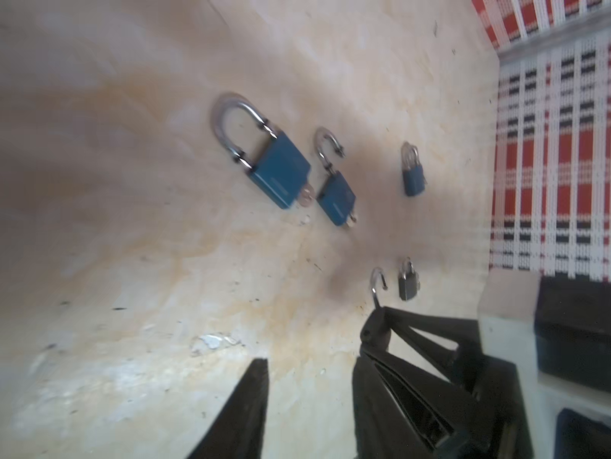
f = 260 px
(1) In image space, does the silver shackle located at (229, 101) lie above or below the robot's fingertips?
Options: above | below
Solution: above
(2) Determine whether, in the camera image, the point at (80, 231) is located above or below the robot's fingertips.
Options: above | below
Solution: above
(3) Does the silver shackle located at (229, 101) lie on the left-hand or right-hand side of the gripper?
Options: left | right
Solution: left
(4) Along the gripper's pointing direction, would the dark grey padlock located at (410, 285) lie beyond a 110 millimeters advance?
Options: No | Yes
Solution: Yes
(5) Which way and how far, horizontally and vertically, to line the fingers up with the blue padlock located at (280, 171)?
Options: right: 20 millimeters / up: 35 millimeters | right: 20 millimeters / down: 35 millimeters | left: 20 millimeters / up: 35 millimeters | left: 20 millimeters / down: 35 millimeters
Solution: left: 20 millimeters / up: 35 millimeters
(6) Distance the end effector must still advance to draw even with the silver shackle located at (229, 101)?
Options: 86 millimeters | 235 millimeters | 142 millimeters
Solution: 142 millimeters
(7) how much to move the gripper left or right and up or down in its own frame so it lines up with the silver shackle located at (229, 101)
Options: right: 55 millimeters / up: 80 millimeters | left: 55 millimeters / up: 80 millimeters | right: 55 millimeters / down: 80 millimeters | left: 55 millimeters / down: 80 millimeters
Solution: left: 55 millimeters / up: 80 millimeters
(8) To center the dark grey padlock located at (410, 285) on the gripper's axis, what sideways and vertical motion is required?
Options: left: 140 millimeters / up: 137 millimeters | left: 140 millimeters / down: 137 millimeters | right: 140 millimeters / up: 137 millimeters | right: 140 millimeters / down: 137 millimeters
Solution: right: 140 millimeters / down: 137 millimeters
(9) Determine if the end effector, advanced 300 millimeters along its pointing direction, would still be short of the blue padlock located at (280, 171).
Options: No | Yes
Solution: No
